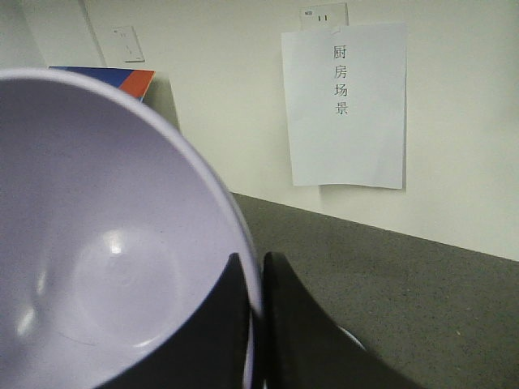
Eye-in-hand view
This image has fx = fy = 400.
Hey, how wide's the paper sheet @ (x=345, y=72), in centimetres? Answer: Close to 20.9 cm.
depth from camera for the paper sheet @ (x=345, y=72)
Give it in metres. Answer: Maybe 0.709 m.
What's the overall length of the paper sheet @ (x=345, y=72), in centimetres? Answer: That's around 29.9 cm.
